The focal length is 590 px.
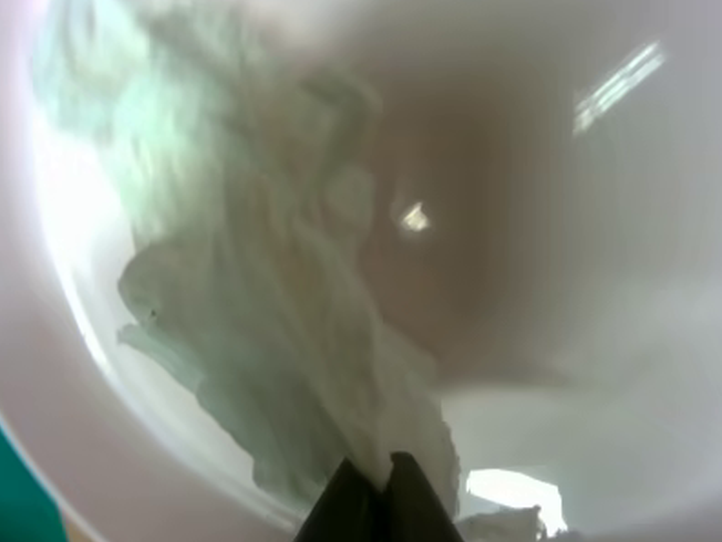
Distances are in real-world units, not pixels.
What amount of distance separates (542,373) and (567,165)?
0.136 feet

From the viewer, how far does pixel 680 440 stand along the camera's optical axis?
0.376 feet

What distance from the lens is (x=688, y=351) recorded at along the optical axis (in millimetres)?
110

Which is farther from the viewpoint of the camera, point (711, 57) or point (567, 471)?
point (567, 471)

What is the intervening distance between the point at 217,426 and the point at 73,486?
3.1cm

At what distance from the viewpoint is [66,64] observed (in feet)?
0.390

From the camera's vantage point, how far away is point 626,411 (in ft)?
0.380

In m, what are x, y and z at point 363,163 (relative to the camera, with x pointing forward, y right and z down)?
(0.116, 0.001, -0.021)

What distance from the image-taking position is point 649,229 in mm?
107

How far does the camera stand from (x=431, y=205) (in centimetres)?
11.6

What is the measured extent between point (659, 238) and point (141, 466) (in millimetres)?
115

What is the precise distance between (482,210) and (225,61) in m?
0.058

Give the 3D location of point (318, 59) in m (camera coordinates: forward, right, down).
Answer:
(0.113, -0.008, -0.041)

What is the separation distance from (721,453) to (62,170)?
145mm

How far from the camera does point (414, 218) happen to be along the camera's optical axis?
11.7 cm

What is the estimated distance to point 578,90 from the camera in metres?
0.105

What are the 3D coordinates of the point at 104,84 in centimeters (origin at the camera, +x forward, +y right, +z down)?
(11.9, -5.1, -3.7)

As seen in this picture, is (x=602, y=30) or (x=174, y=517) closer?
(x=602, y=30)

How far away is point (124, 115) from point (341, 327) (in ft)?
0.201

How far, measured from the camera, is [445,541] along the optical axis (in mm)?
64

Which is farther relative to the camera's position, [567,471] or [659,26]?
[567,471]
